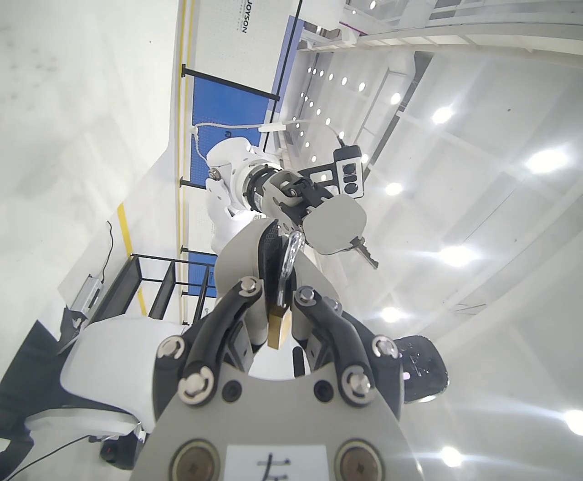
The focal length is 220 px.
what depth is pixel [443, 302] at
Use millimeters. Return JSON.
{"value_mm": 4841}

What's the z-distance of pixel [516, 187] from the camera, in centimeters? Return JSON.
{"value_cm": 423.4}

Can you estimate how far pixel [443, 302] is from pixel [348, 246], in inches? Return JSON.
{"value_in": 238.3}

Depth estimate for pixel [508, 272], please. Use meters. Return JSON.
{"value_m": 4.005}

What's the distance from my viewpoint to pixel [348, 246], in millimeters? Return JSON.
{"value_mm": 180}

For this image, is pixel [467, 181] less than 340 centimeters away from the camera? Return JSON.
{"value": false}

